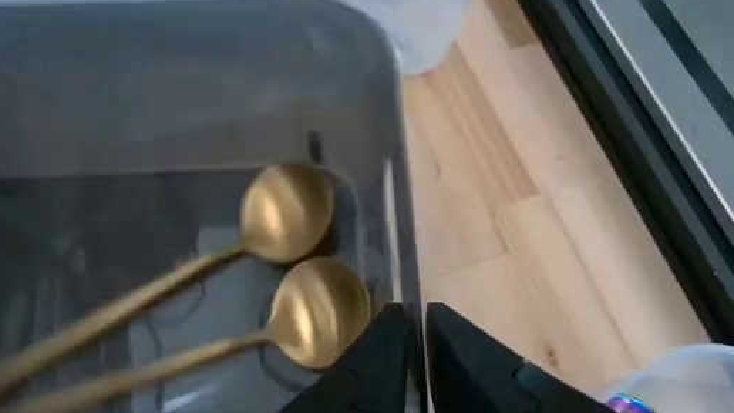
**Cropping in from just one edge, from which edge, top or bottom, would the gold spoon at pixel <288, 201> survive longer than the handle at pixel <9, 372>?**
Bottom

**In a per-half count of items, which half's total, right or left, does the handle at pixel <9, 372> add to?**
Left

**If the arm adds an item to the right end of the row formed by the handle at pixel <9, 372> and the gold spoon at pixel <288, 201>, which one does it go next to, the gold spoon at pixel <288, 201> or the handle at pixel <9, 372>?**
The gold spoon

